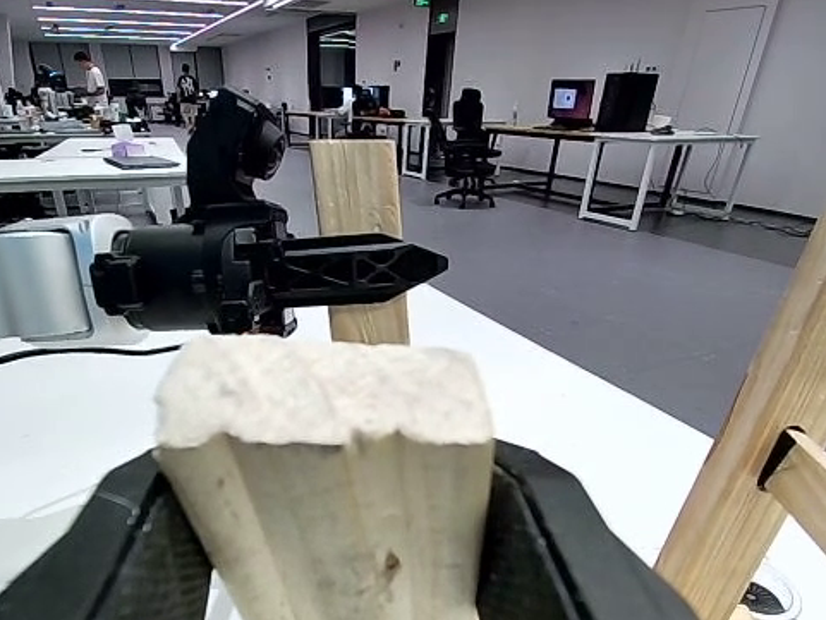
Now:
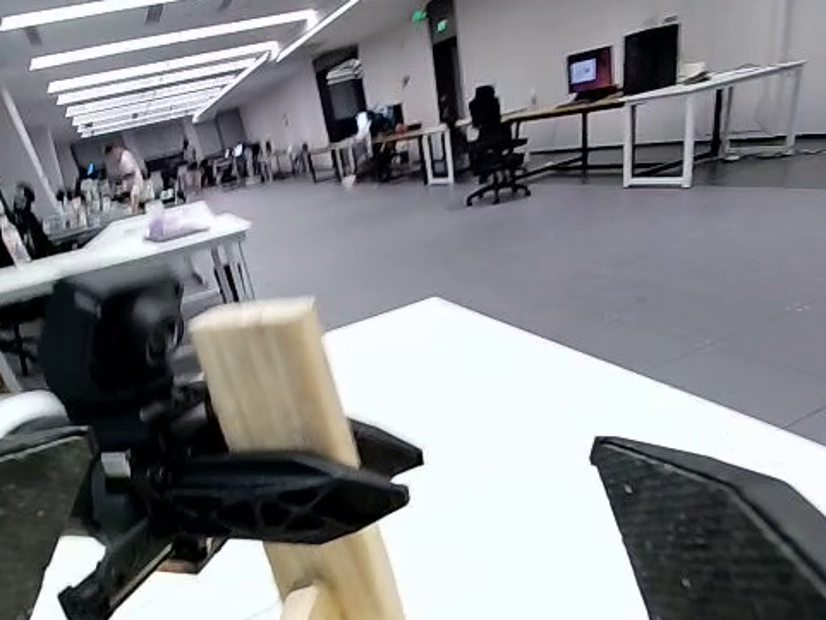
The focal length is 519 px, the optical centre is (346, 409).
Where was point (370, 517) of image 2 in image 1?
moved
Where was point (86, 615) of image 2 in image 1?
moved
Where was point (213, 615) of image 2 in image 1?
hidden
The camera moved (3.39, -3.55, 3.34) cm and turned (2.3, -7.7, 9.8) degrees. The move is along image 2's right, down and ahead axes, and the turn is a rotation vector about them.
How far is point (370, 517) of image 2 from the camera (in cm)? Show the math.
Same point in image 1: it moved, so can't triangulate
Depth ≈ 14.1 cm
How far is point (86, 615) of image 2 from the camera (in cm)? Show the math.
Same point in image 1: it moved, so can't triangulate
Depth ≈ 13.9 cm
